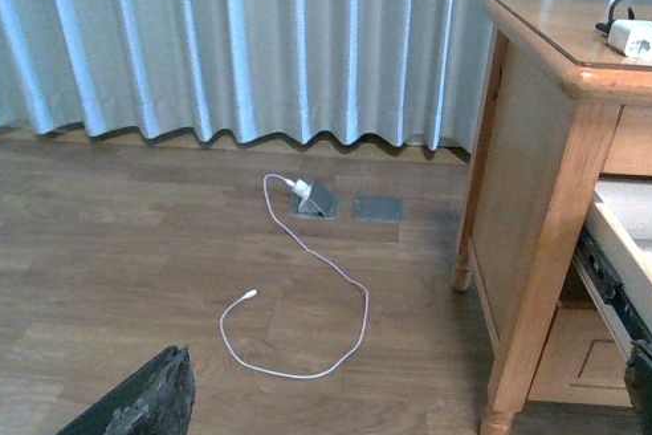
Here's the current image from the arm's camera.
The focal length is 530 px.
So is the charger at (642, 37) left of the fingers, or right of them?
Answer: Looks like right.
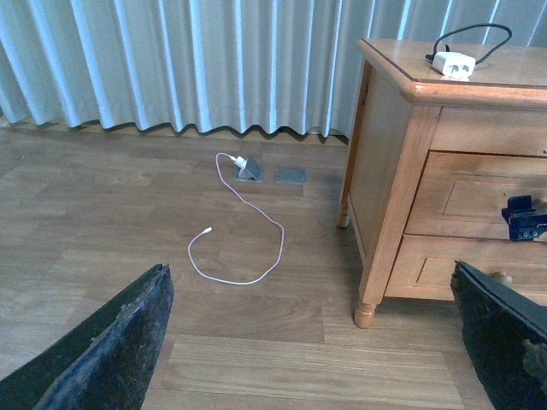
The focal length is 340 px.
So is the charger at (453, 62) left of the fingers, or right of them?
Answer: Looks like right.
